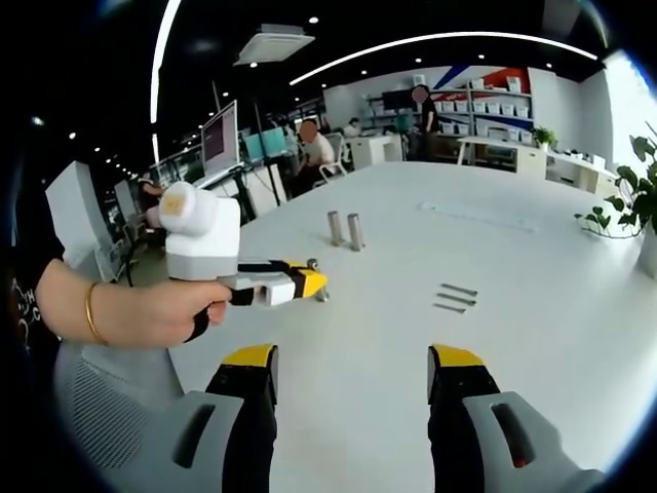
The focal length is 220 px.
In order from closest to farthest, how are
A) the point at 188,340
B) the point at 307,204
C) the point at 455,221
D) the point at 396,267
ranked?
1. the point at 188,340
2. the point at 396,267
3. the point at 455,221
4. the point at 307,204

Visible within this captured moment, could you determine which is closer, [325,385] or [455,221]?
[325,385]

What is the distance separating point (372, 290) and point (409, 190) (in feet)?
1.456

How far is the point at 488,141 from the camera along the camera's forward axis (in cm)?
226.0

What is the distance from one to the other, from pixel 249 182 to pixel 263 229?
1672 mm

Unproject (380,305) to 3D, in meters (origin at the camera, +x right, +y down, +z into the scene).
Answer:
(0.048, 0.068, 0.265)

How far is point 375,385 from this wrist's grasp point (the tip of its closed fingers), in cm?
8.6

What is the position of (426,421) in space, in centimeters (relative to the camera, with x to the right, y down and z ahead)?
(7.1, 14.4, 13.2)

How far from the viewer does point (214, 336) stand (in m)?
0.253

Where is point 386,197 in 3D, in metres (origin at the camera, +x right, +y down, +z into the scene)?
(0.126, -0.151, 0.598)

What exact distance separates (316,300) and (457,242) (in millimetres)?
258

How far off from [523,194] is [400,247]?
51.1cm

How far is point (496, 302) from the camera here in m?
0.221

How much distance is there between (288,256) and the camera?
0.410 metres

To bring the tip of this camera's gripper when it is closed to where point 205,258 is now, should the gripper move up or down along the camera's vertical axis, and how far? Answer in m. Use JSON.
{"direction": "up", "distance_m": 0.056}

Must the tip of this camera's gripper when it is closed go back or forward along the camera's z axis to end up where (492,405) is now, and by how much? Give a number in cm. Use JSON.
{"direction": "back", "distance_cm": 8.1}

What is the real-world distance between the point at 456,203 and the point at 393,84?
18.763 ft

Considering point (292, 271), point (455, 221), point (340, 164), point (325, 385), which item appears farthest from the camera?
point (340, 164)

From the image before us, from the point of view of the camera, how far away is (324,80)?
4.861 meters

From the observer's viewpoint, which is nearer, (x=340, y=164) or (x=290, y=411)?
(x=290, y=411)

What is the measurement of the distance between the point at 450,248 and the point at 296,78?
18.952 feet

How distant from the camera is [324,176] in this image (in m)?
2.565

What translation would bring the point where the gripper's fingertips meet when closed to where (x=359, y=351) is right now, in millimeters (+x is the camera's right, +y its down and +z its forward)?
(15, 44, 87)

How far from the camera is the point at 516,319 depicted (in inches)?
7.42

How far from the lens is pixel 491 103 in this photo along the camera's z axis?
10.144 feet

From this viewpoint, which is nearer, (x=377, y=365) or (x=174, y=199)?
(x=174, y=199)

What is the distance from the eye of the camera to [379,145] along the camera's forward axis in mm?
3297
